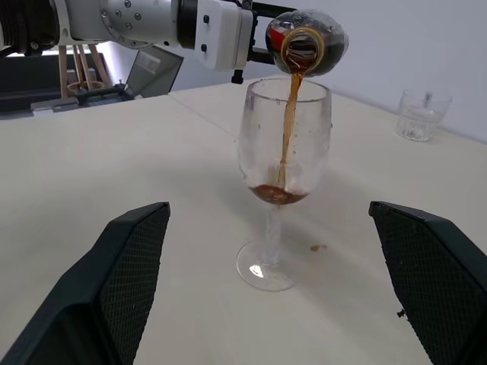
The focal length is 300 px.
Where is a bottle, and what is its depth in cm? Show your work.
Pixel: (307, 43)
Endpoints: (266, 43), (348, 43)
Apparent span = 348 - 266 = 82 px
Physical span ~ 5.8 cm
Depth = focal length * physical span / apparent span = 300 * 5.8 / 82 = 21.2 cm
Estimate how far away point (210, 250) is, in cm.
31.5
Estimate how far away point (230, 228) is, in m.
0.34
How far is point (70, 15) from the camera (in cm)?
25.5
